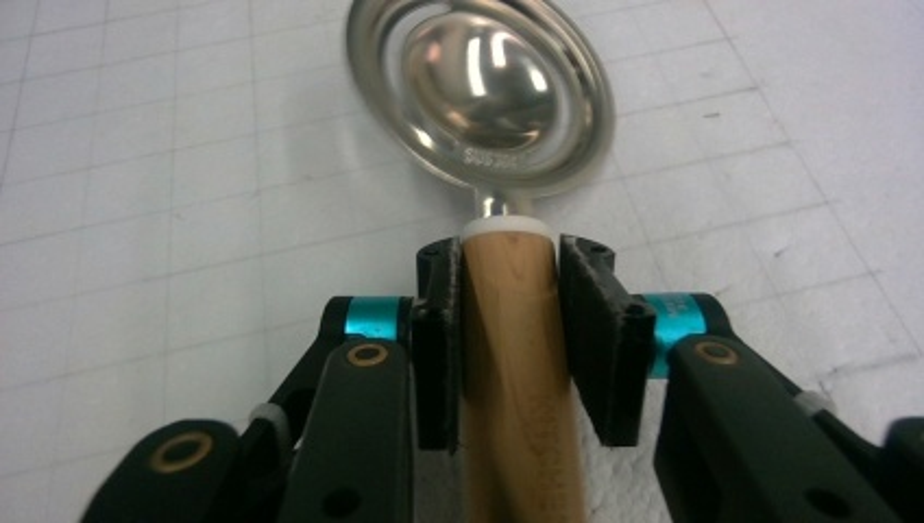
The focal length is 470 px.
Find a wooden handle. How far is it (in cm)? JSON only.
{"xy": [524, 489], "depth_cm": 7.2}
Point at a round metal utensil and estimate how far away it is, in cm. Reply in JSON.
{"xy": [480, 77], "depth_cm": 10.8}
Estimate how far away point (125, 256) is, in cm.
11.9
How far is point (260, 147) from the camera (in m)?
0.130
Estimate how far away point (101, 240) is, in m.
0.121
